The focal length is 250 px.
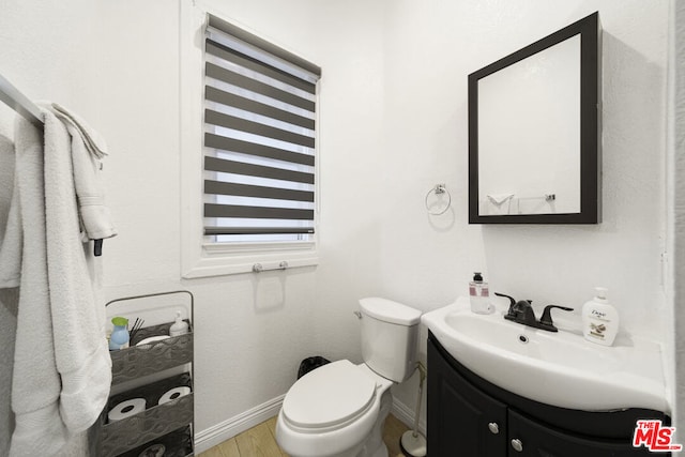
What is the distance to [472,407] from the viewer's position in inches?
29.9

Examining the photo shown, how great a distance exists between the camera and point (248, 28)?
1373mm

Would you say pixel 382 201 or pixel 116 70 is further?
pixel 382 201

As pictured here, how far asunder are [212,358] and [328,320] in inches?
27.2

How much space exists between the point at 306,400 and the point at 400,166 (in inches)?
49.9

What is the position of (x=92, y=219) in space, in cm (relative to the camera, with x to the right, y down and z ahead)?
(-55, -2, 55)

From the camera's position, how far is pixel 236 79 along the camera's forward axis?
4.37 ft

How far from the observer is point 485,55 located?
3.64 feet

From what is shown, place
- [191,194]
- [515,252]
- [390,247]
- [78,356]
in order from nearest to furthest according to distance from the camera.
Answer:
[78,356]
[515,252]
[191,194]
[390,247]

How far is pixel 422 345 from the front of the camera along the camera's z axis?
1.35m

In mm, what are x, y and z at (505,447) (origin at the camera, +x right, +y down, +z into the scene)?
(445, 598, 675)

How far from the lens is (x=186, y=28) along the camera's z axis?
119cm

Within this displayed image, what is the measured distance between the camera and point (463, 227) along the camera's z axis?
46.3 inches

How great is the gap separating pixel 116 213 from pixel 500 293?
165cm

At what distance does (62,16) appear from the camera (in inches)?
28.6

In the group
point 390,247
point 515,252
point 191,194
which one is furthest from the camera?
point 390,247

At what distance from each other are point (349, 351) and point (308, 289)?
0.49 meters

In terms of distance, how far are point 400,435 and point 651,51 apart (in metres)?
1.86

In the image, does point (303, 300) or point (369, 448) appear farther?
point (303, 300)

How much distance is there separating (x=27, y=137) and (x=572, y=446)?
4.22 feet

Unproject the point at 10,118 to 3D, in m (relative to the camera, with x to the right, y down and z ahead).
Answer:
(-0.67, -0.22, 0.50)

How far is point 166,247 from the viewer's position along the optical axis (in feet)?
3.78
